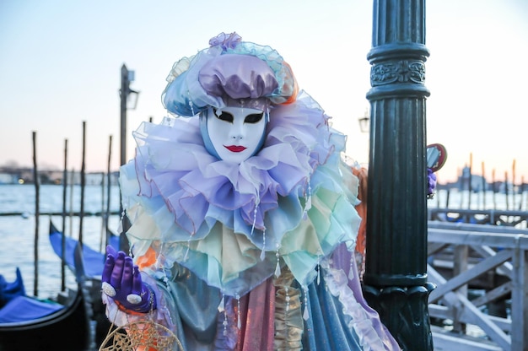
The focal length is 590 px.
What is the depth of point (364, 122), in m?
8.109
